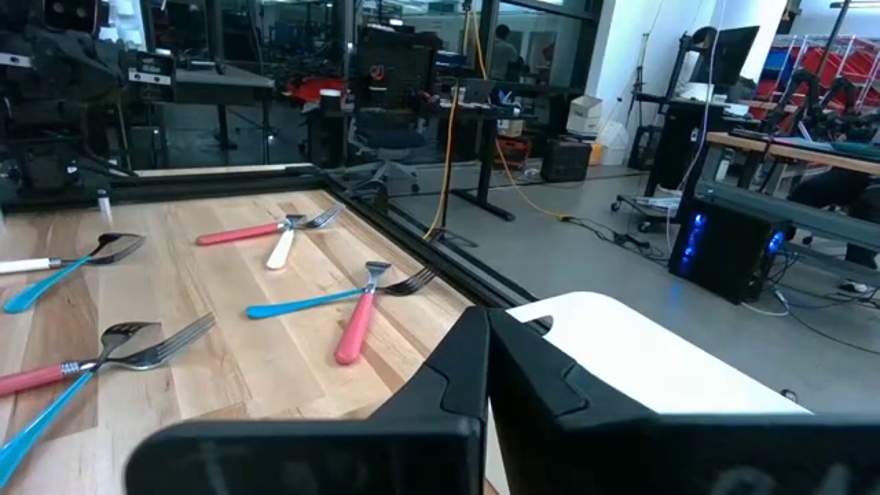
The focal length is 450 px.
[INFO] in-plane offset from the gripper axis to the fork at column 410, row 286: left 5.1 cm, down 15.2 cm
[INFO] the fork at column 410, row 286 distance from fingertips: 37.7 cm
